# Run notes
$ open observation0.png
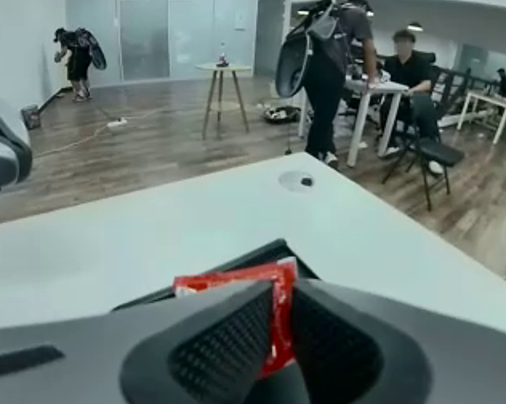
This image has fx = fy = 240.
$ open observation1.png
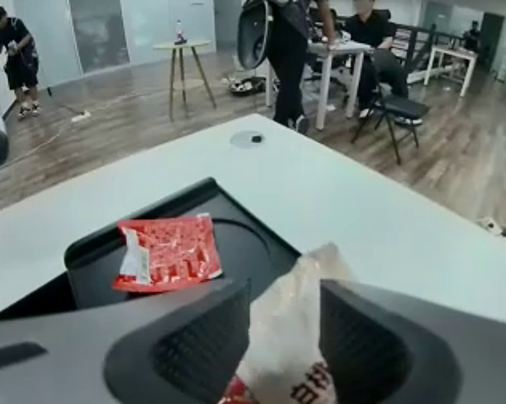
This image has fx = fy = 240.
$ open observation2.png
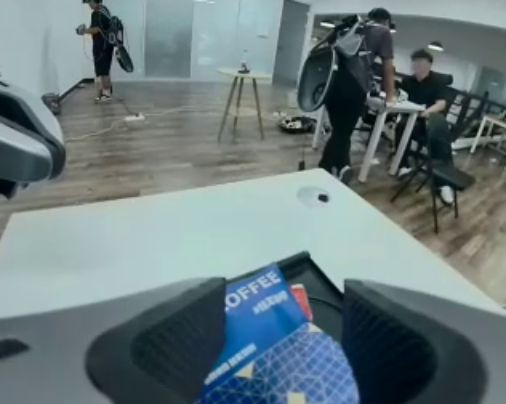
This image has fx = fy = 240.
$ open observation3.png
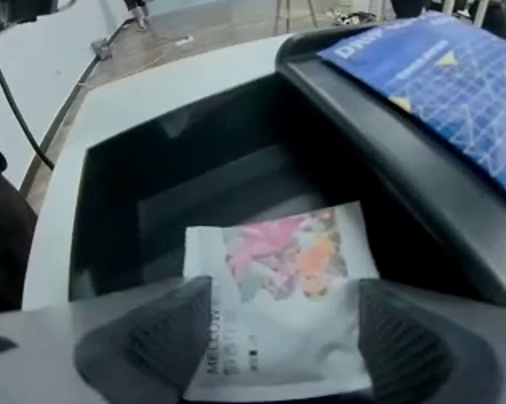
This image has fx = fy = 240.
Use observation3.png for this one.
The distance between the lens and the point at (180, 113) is 0.13 meters.
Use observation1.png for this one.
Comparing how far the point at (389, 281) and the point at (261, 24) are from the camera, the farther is the point at (261, 24).
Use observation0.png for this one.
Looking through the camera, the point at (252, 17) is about 4.72 meters away.
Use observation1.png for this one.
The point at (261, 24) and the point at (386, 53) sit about 0.99 meters from each other.
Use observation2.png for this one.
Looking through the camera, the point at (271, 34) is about 4.94 meters away.
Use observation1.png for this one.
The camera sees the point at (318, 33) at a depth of 1.65 meters.
